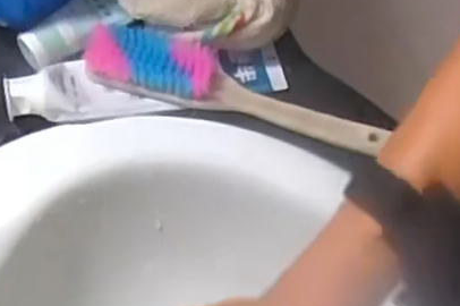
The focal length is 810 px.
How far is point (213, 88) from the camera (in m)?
0.551
